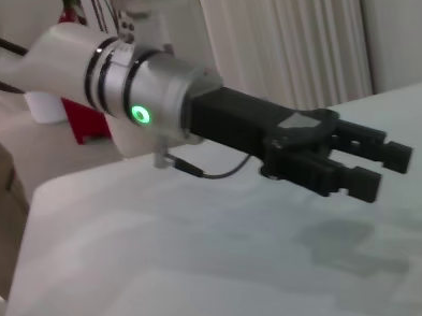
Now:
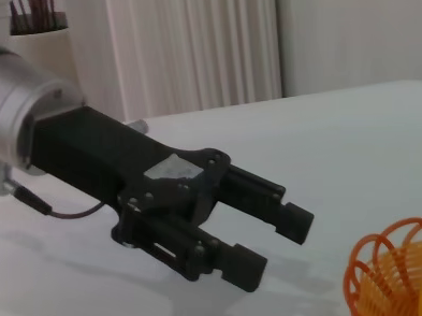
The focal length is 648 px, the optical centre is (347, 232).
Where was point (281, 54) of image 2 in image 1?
[370, 56]
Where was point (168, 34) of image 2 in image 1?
[264, 51]
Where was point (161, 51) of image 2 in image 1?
[260, 66]
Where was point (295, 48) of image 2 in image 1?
[383, 49]
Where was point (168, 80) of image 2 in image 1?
[267, 93]
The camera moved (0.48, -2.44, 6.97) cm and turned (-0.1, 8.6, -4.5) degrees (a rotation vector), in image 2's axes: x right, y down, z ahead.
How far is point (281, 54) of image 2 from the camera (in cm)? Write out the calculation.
Match in image 1: (370, 56)
Lens distortion: small
Corrected for the turn = (370, 56) rotated by (0.1, -8.6, 4.5) degrees = (286, 53)
Parallax in x = 286 - 281 = 5 px, too small to triangulate
Estimated depth ≈ 175.3 cm
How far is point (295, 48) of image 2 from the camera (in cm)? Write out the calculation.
Match in image 1: (383, 49)
Lens distortion: small
Corrected for the turn = (383, 49) rotated by (0.1, -8.6, 4.5) degrees = (300, 47)
Parallax in x = 300 - 295 = 5 px, too small to triangulate
Estimated depth ≈ 164.7 cm
